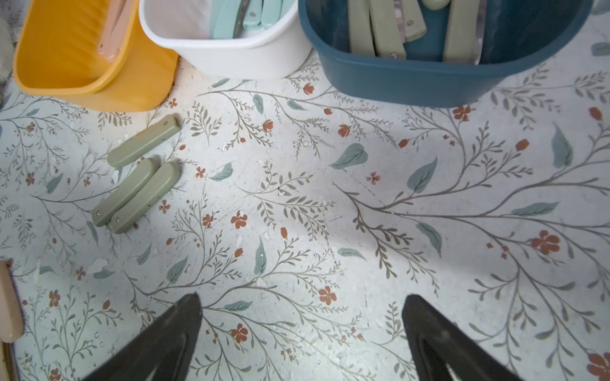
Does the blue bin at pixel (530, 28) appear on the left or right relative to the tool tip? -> right
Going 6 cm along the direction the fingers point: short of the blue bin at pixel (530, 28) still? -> Yes.
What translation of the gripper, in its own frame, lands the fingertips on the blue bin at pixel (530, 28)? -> Right by 15.6 cm, then up by 11.3 cm, then forward by 11.5 cm.
